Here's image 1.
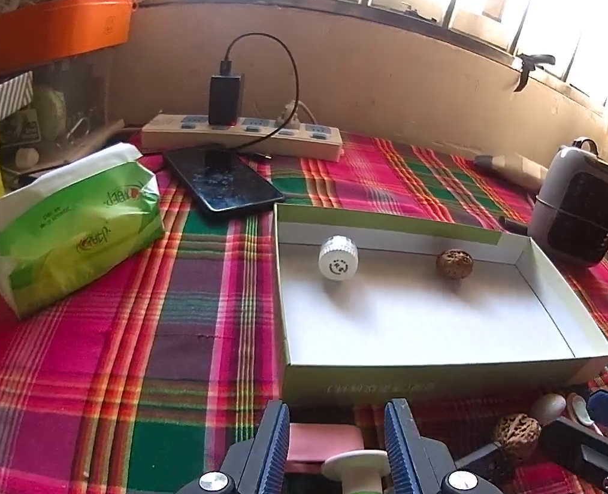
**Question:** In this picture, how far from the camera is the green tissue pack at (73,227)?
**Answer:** approximately 216 millimeters

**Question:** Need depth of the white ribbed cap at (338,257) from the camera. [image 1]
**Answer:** approximately 248 millimeters

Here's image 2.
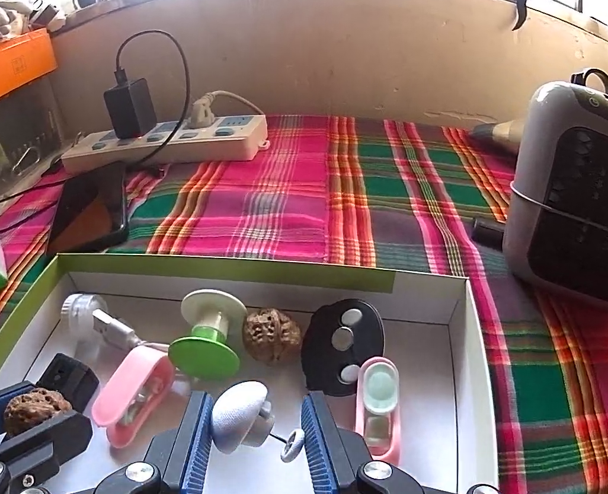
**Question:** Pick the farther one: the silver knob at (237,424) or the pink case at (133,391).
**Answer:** the pink case

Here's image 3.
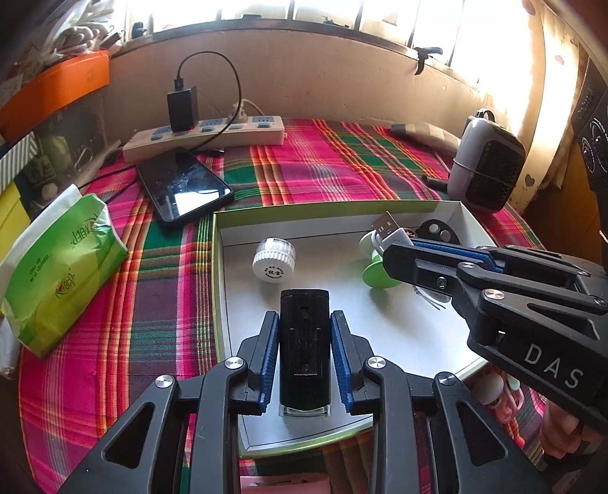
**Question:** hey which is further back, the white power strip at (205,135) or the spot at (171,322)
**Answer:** the white power strip at (205,135)

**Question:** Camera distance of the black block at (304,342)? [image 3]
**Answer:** approximately 105 millimeters

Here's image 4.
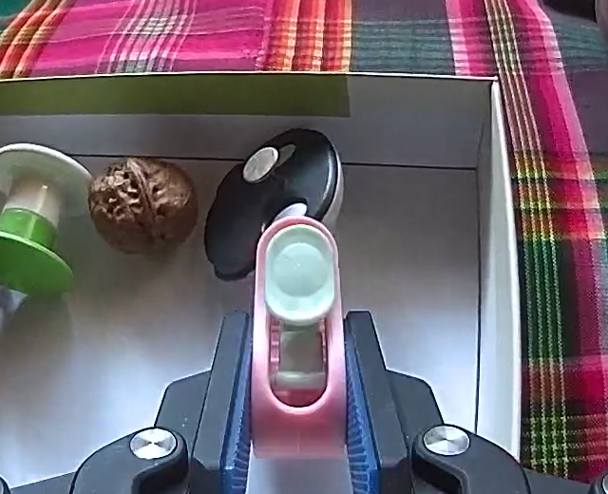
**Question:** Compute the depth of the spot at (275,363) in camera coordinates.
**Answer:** approximately 112 millimeters

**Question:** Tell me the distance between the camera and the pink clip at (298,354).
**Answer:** approximately 113 millimeters

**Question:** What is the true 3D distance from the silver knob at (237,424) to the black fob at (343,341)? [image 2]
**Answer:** approximately 66 millimeters

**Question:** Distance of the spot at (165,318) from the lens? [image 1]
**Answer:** approximately 211 millimeters

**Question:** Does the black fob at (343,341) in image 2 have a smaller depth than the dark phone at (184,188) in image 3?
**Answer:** yes

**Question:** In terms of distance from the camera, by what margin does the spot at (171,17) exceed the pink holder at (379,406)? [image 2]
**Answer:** approximately 288 millimeters

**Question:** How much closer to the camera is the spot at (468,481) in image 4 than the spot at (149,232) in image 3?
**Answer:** 105 millimeters

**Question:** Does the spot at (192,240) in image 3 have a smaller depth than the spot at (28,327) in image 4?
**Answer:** no

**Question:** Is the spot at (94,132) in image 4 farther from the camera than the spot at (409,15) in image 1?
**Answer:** no

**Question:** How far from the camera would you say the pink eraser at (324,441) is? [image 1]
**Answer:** approximately 139 millimeters

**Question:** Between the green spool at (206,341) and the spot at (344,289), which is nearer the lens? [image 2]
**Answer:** the green spool at (206,341)

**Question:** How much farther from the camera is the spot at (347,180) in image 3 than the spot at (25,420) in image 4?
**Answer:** 120 millimeters

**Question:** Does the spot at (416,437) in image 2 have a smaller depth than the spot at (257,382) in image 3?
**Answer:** no

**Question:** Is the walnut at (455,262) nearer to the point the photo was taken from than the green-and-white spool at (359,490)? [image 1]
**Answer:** no

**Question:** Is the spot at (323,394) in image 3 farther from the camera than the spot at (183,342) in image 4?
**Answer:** no

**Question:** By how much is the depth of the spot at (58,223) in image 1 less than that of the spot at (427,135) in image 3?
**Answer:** 168 millimeters

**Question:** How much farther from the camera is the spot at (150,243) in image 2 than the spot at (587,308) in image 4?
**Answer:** 113 millimeters

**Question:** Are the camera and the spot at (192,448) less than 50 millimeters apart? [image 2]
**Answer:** no

